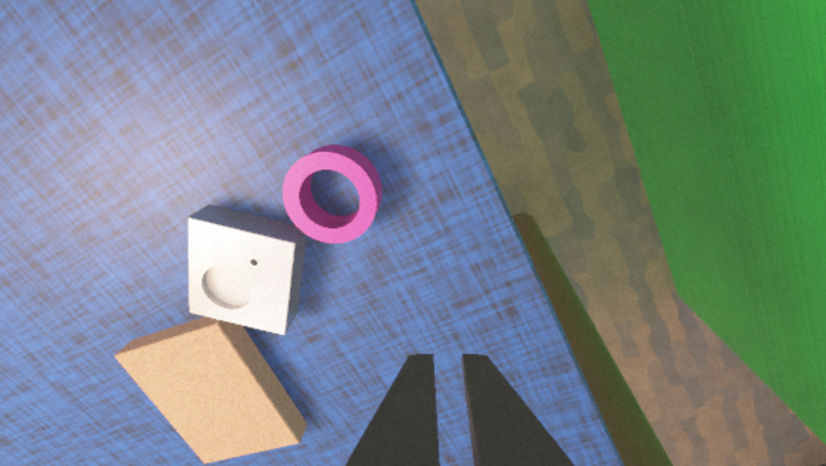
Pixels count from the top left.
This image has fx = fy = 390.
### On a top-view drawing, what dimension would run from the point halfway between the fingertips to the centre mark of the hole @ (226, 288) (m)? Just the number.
0.130

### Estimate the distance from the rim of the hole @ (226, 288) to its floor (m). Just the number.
0.005

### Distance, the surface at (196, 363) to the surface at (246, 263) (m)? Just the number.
0.094

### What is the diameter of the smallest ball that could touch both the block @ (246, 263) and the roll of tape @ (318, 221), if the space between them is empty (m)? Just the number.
0.007

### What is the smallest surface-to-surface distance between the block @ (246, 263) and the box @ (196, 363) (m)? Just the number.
0.007

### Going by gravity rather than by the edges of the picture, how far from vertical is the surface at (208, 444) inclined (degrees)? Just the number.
90

